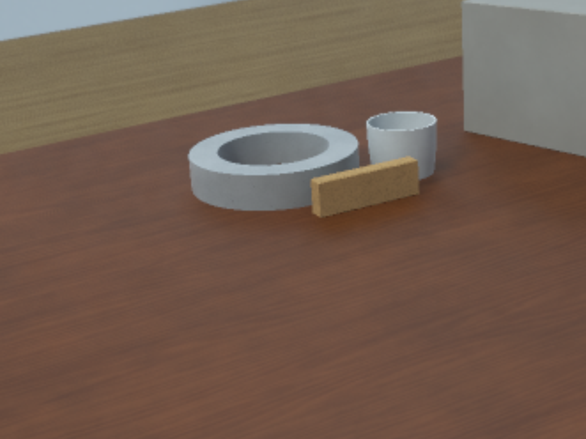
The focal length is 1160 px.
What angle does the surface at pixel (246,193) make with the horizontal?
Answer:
About 90°.
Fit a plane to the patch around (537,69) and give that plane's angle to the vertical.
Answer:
About 0°.
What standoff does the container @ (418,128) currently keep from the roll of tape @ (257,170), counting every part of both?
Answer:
About 0.7 cm.
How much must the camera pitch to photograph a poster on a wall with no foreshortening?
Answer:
About 21°.
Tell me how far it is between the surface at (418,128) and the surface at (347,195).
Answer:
About 7.6 cm.
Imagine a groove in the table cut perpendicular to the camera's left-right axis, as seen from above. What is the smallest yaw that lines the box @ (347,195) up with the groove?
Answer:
About 64°.
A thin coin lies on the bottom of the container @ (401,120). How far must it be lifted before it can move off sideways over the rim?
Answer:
About 2.9 cm.
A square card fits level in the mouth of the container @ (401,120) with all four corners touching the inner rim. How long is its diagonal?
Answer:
About 4.4 cm.
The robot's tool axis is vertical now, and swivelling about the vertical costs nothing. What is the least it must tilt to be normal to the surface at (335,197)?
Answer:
About 90°.
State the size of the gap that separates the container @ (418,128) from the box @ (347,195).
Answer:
About 1.6 cm.
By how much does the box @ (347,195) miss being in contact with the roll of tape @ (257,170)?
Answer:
About 1.5 cm.
